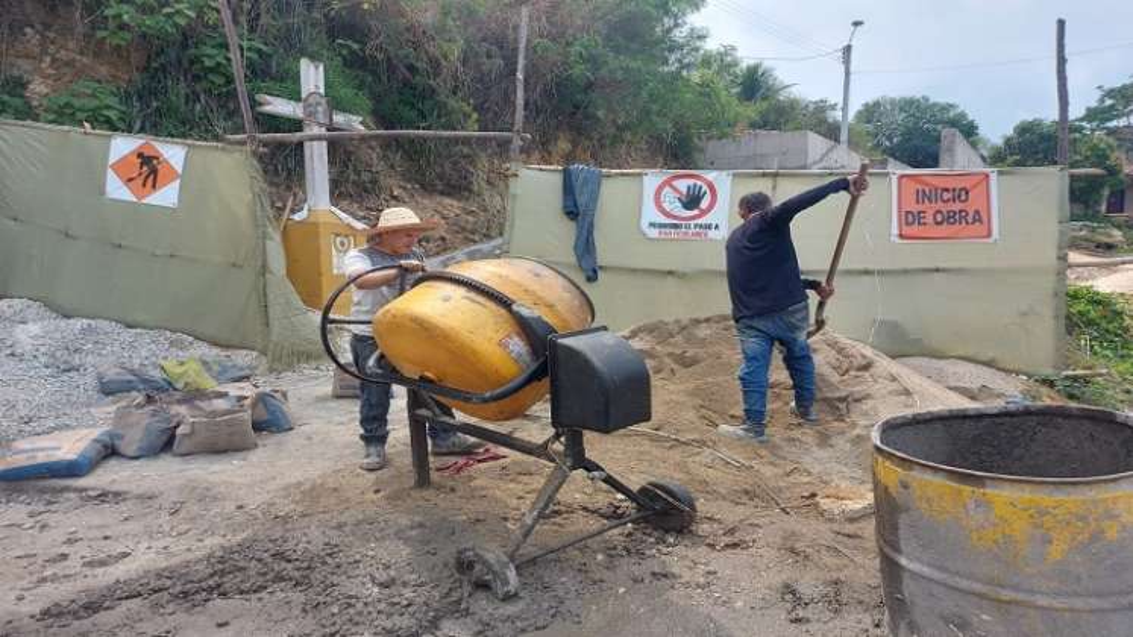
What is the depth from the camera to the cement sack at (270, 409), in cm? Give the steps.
Edges: (272, 390), (272, 433)
Real size across the view ~ 27.0 cm
Size in pixels = 433 - 390 = 43 px
Focal length ~ 810 px
Depth = focal length * real size / size in pixels = 810 * 27.0 / 43 = 508.6 cm
